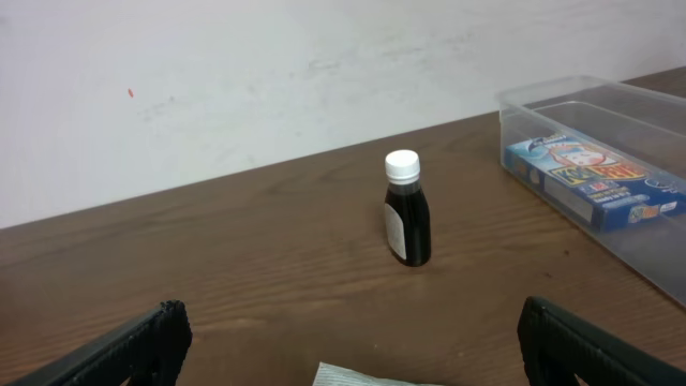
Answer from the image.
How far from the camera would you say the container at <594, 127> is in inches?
17.0
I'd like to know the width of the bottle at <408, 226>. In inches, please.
1.6
